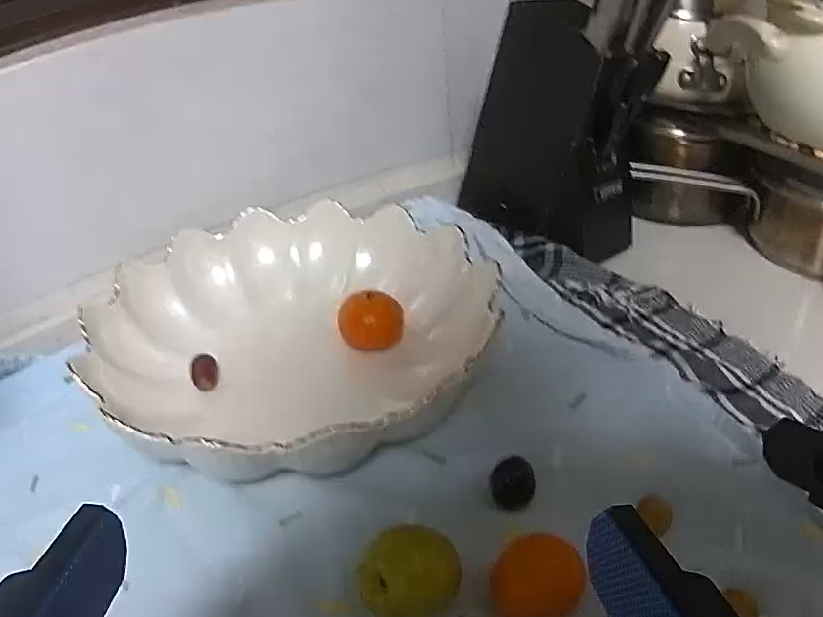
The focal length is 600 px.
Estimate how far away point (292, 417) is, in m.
0.386
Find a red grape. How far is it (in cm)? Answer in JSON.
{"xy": [204, 370], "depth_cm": 41.1}
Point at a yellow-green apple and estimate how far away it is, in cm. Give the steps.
Location: (409, 575)
Endpoints: (354, 575), (463, 575)
Size in the image = 463 - 354 = 109 px
True size ~ 4.9 cm
Depth = focal length * true size / size in the image = 600 * 4.9 / 109 = 27.0 cm
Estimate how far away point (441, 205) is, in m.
0.550
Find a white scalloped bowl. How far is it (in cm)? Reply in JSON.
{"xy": [285, 451], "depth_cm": 28.8}
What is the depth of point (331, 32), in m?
0.481
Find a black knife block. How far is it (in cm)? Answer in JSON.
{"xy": [558, 139], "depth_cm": 46.2}
